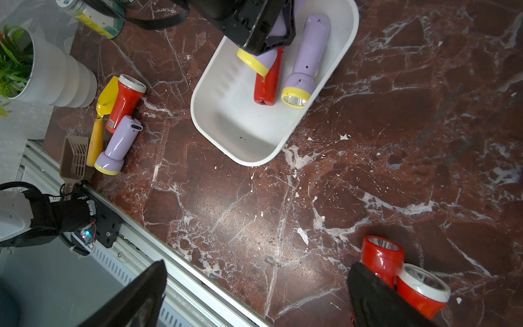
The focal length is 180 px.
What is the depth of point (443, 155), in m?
0.247
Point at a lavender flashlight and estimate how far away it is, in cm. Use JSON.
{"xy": [300, 85], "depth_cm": 25.9}
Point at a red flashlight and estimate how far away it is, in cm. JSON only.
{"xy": [382, 253], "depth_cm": 22.9}
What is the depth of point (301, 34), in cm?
30.3
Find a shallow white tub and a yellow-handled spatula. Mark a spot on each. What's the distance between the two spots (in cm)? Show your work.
Shallow white tub: pixel (249, 130), depth ≈ 32.8 cm
Yellow-handled spatula: pixel (109, 93), depth ≈ 40.8 cm
Offset across the image ≈ 32.5 cm
Depth offset = 40.8 - 32.8 = 8.0 cm
Straight-line distance = √(offset across the image² + depth offset²) = √(32.5² + 8.0²) = 33.5 cm
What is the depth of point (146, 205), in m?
0.395
